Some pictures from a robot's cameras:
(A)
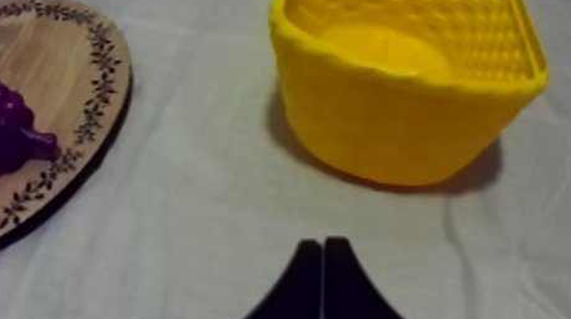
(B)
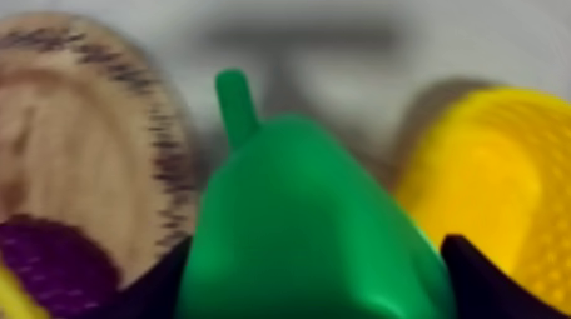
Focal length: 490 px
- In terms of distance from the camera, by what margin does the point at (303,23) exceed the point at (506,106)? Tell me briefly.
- 9.5cm behind.
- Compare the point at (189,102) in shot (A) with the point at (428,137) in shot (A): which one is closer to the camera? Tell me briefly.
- Closer: the point at (428,137) in shot (A)
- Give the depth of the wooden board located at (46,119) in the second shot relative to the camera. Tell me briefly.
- Approximately 35.7cm.
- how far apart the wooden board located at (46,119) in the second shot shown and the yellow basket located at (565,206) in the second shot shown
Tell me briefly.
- Close to 42.6cm.
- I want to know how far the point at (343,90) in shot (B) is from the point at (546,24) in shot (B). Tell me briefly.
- 20.0cm
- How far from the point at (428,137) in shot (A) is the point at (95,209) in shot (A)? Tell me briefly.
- It's about 21.3cm.
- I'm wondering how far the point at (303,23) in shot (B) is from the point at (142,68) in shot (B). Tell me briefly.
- About 12.9cm apart.
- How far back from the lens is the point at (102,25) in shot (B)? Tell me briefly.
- Somewhere near 34.9cm.
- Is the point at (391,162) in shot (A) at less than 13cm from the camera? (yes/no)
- no
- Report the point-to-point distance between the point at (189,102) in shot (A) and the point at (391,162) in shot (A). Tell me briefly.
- About 16.1cm.
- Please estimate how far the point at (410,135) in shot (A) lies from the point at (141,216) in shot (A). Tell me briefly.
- Close to 17.3cm.
